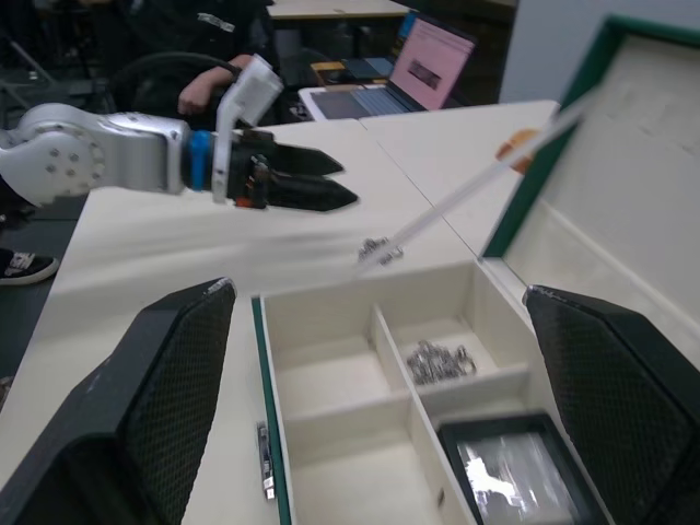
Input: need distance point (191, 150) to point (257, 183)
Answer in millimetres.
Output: 58mm
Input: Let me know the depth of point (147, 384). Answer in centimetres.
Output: 6.1cm
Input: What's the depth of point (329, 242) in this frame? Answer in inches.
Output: 17.6in
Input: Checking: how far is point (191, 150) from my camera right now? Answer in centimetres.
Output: 34.0cm
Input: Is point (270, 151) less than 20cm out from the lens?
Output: No
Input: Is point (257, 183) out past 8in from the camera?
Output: Yes
